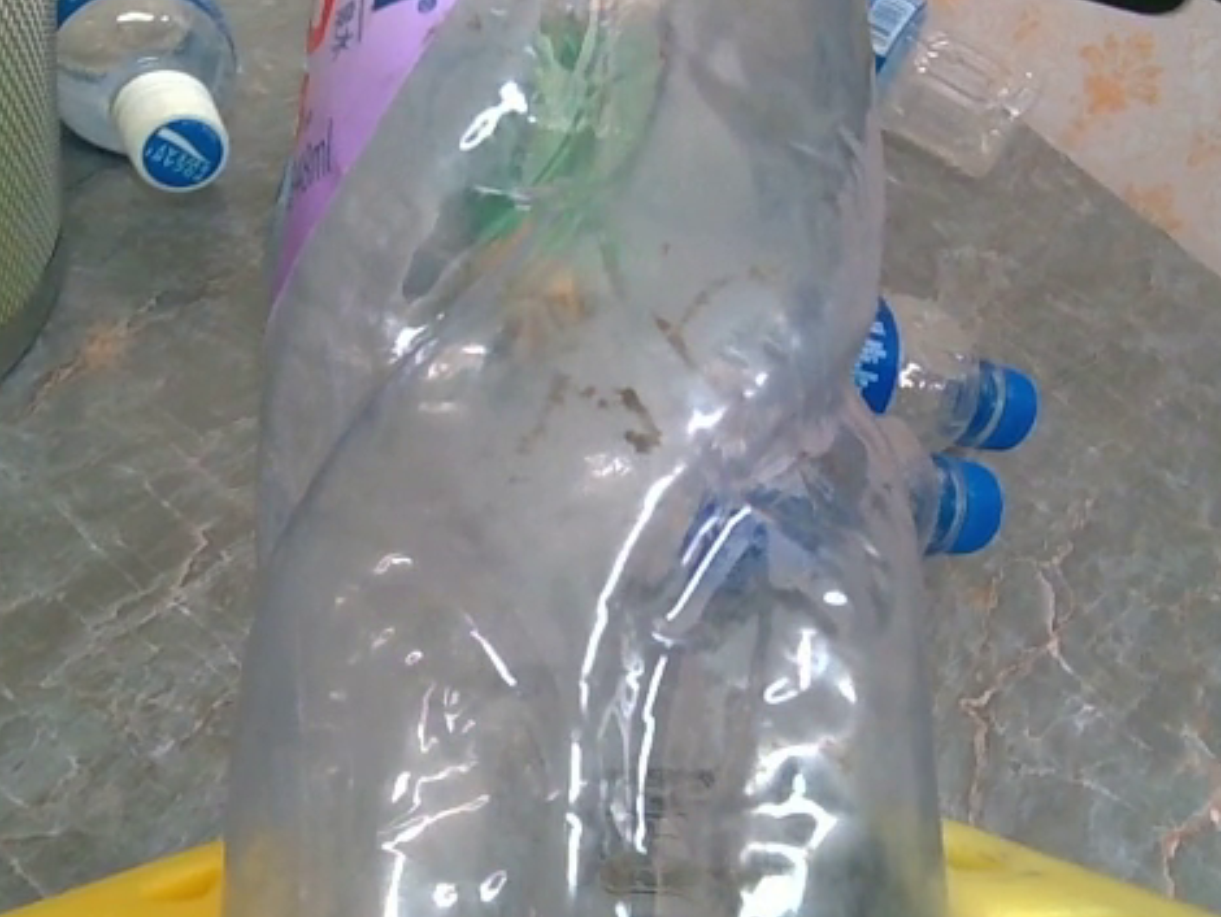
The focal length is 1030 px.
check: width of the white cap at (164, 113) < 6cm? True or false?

true

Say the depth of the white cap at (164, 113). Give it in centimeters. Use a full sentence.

The camera's distance to the white cap at (164, 113) comes out to 30.6cm.

